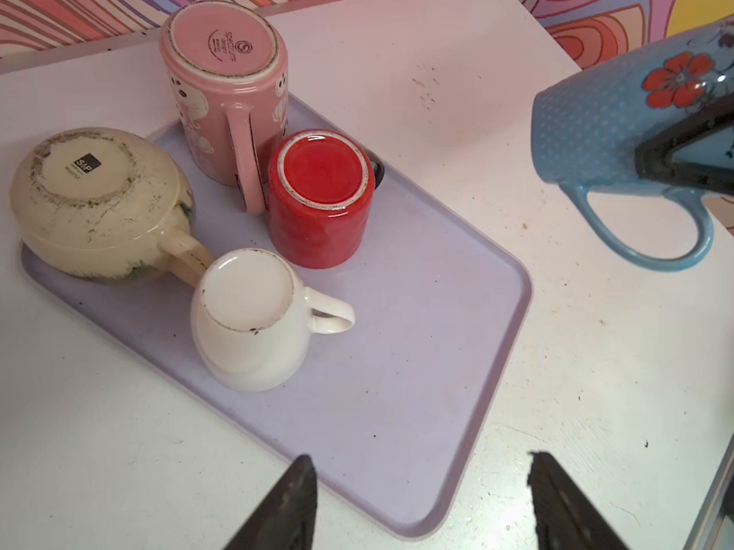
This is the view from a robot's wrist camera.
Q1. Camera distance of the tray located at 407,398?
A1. 33.8 centimetres

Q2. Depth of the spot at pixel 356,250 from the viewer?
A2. 38.2 centimetres

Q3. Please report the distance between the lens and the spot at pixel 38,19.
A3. 40.7 centimetres

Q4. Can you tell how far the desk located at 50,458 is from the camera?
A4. 29.2 centimetres

